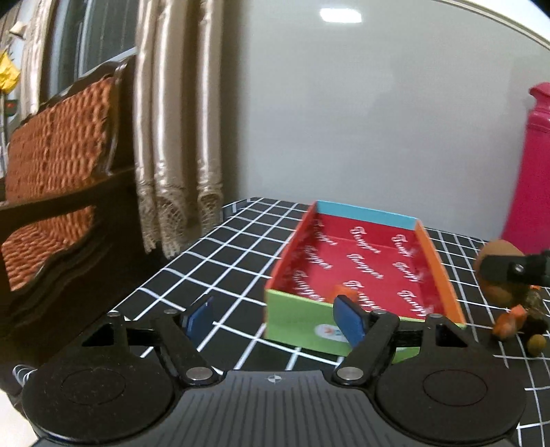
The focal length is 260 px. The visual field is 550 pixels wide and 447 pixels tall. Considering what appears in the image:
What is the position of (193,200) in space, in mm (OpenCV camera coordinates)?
(-193, -88, 589)

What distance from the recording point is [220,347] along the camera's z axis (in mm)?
209

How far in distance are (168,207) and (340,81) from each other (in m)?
0.46

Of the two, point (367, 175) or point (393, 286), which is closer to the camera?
point (393, 286)

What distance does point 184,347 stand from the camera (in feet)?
0.24

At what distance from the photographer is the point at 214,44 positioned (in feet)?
1.43

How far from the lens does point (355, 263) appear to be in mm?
339

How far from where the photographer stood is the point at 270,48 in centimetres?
47.5

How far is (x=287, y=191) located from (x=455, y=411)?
23.15 inches

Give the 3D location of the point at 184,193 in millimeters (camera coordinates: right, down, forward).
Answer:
(-205, -102, 555)

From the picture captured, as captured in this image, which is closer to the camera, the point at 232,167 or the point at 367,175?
the point at 367,175

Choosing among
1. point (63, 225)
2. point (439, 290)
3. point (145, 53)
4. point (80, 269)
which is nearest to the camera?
point (439, 290)

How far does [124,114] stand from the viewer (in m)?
0.53

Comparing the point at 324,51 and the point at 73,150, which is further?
the point at 73,150

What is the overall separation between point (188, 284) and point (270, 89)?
1.537 ft

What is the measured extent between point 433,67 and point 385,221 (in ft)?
1.20

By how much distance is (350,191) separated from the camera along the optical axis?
1.796ft

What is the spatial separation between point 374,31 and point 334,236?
1.480ft

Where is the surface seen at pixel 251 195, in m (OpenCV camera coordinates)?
(-0.057, -0.108, 0.650)

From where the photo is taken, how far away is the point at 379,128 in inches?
18.51

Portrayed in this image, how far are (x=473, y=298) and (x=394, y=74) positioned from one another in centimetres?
44.7

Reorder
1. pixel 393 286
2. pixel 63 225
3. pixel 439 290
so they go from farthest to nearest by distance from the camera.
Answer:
pixel 63 225 → pixel 393 286 → pixel 439 290

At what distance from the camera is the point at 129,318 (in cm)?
22.4
